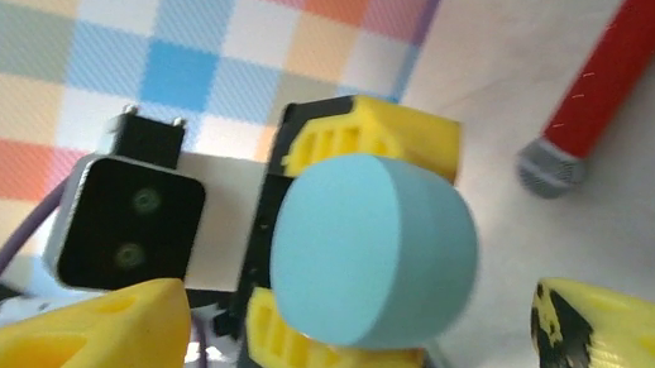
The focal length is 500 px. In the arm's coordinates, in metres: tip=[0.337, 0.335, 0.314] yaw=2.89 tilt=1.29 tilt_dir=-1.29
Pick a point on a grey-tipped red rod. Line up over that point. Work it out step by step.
Grey-tipped red rod: pixel (624, 52)
Spot straight below the gripper: (370, 305)
Offset right in the image ≈ -0.075 m (measured in the arm's xy plane; from this camera angle, the point appears right of the landing spot)
Offset up in the image ≈ 0.203 m
Image right, in the arm's axes = (cos(yaw), sin(yaw)) = (cos(2.89), sin(2.89)) = (-0.969, 0.249)
Image up, in the arm's axes = (-sin(yaw), cos(yaw)) = (-0.249, -0.969)
Move = offset right * image right + offset up * image up = -0.075 * (-0.969, 0.249) + 0.203 * (-0.249, -0.969) = (0.022, -0.215) m
New position = tip + move = (0.337, 0.335) + (0.022, -0.215) = (0.359, 0.120) m
Distance to move = sqrt(0.022^2 + (-0.215)^2) = 0.216 m
Lined up already (within 0.02 m)? 0.216 >= 0.02, so no
